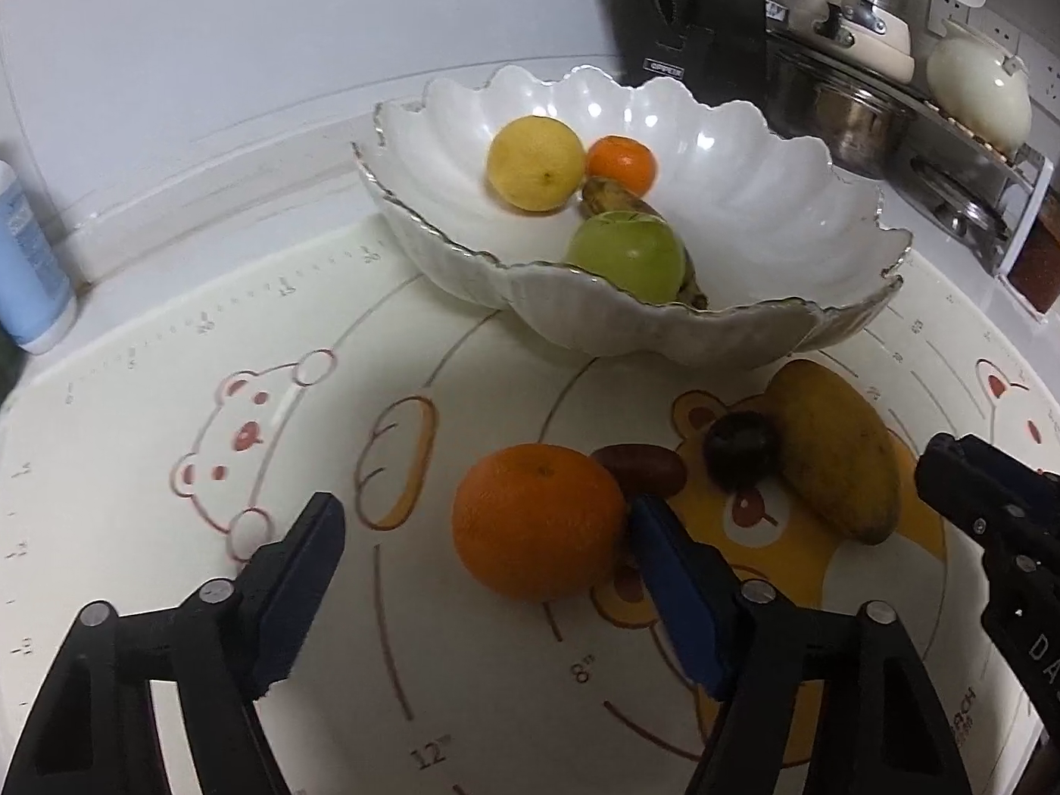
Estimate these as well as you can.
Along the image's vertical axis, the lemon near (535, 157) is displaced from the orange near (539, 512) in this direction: up.
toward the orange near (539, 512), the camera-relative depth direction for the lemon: closer
